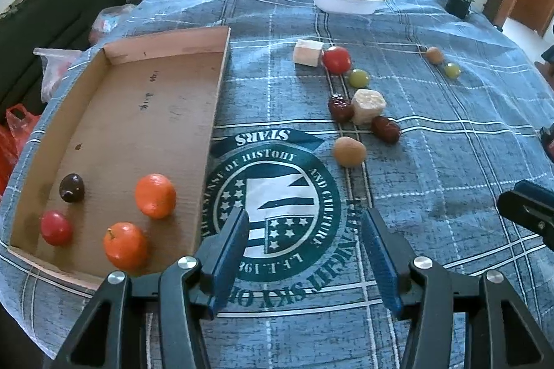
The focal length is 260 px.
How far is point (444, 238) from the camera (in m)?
0.18
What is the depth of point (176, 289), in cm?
6.1
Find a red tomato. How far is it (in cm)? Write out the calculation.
Position in the image: (336, 59)
Edges: (330, 47), (343, 73)
Size in pixels = √((343 - 330)² + (73 - 47)²) = 29 px
Real size ≈ 3.3 cm
Depth = focal length · real size / size in pixels = 260 · 3.3 / 29 = 29.6 cm
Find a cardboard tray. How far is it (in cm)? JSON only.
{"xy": [137, 114], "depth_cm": 23.2}
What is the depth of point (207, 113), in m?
0.24
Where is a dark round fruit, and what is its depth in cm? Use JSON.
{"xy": [341, 110], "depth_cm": 23.6}
